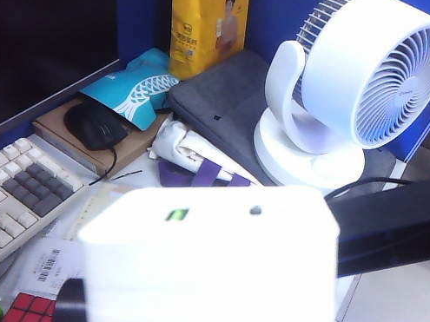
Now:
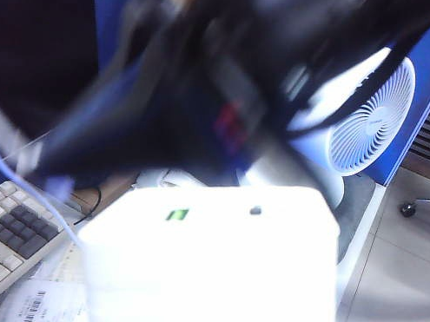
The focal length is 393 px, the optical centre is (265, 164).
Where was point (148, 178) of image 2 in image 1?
[165, 141]
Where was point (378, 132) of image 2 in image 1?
[407, 104]
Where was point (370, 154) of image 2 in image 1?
[396, 127]
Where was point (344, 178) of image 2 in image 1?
[365, 151]
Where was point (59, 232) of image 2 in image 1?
[74, 191]
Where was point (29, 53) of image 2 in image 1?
[45, 3]
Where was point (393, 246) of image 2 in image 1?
hidden
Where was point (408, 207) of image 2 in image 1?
hidden
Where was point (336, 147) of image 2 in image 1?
[362, 117]
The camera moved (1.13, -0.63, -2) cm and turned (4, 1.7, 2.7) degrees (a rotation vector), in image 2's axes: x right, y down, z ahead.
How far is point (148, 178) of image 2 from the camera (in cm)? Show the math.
In image 1: (165, 141)
Lens distortion: small
With the camera's turn undone = (165, 141) rotated by (-4, -1.7, -2.7) degrees = (152, 173)
Disparity in y = 173 - 178 = -5 px, too small to triangulate
Depth ≈ 70.1 cm
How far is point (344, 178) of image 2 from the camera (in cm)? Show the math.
In image 1: (365, 151)
Lens distortion: small
With the camera's turn undone = (365, 151) rotated by (-4, -1.7, -2.7) degrees = (353, 174)
Disparity in x = 353 - 344 = 9 px, too small to triangulate
Depth ≈ 83.5 cm
